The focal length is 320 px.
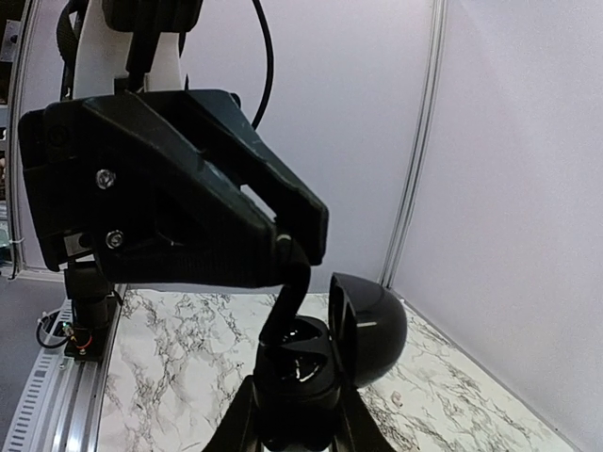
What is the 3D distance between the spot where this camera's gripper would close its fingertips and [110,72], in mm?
137

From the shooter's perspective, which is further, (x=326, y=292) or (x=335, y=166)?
(x=326, y=292)

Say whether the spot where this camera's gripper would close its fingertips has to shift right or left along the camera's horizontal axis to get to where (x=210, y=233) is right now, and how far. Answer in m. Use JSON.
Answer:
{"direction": "left", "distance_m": 0.020}

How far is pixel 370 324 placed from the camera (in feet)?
0.213

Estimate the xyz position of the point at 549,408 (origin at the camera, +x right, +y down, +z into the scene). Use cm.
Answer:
(49.4, 35.5, 41.6)

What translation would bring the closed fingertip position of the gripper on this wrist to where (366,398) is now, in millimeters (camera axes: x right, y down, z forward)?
(119, 233, 374)

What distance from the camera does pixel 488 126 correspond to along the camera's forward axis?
0.648 m

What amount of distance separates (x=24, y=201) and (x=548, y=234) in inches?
44.12

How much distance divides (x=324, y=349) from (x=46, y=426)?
446mm

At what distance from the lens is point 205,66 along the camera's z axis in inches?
24.91

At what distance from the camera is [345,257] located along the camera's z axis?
2.965 ft

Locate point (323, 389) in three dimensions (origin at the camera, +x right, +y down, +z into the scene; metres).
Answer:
(0.006, 0.035, 0.063)

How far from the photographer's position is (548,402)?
423 mm

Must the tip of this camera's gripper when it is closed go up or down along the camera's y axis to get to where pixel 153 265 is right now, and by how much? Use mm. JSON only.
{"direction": "up", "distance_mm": 39}

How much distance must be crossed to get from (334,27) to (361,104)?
0.691ft

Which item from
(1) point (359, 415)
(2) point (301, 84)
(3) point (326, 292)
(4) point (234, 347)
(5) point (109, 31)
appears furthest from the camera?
(3) point (326, 292)

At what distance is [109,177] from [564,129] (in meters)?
0.715

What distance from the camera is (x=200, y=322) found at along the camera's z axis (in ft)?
1.988

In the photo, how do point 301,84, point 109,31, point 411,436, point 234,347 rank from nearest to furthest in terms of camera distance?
point 109,31 → point 411,436 → point 234,347 → point 301,84

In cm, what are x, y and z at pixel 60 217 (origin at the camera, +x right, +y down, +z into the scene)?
(-8.4, -0.2, 9.7)

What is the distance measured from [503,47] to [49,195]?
87.0 cm

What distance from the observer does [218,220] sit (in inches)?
2.75

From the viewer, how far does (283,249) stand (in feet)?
0.234

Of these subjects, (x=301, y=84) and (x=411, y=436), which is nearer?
(x=411, y=436)

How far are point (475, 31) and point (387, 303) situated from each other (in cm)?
91.1

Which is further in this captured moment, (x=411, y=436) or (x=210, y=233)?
(x=411, y=436)

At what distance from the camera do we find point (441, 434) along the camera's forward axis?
0.394 meters
